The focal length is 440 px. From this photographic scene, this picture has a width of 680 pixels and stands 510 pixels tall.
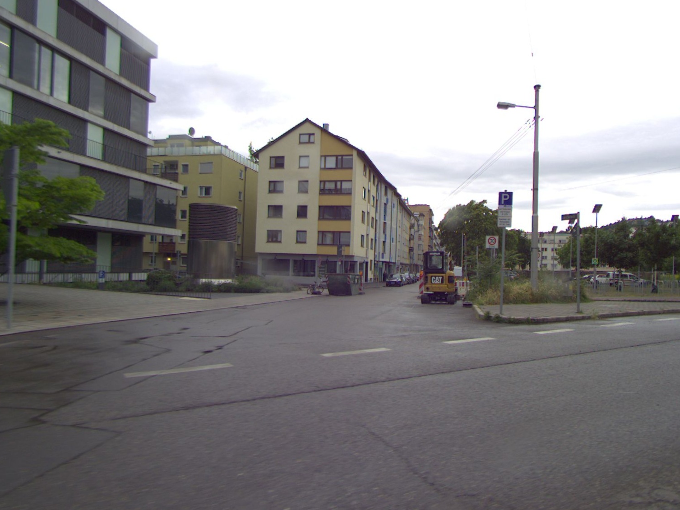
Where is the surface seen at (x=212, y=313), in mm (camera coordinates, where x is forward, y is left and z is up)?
(13175, 3772, -1663)

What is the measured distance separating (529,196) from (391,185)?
48377 mm

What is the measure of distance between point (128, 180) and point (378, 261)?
1541 inches

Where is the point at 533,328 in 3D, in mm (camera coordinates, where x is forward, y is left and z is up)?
(10646, -4676, -1700)

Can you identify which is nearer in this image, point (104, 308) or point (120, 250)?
point (104, 308)

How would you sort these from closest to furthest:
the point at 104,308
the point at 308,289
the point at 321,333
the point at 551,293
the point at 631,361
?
the point at 631,361 → the point at 321,333 → the point at 104,308 → the point at 551,293 → the point at 308,289

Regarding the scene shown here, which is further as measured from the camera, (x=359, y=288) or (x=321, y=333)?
(x=359, y=288)

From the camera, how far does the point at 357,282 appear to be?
108 ft

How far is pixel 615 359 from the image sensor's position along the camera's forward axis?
7146 mm

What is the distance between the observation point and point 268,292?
24365mm

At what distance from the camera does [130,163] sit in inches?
1411

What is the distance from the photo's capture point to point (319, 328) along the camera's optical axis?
1022 centimetres

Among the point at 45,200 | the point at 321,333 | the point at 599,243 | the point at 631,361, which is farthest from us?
the point at 599,243

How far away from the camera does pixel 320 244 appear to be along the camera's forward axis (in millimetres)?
50172

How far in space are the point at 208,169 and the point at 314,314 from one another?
45.2 metres

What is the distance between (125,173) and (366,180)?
31.2 m

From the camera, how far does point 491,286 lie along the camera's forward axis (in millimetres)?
19838

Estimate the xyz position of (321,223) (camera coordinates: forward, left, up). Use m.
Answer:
(50.17, 2.13, 3.40)

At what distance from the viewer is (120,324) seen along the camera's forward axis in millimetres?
10338

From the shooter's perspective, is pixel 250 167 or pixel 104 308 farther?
pixel 250 167

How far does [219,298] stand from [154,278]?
11.3 metres

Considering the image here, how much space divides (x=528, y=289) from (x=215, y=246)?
66.2ft

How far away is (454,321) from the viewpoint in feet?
39.6
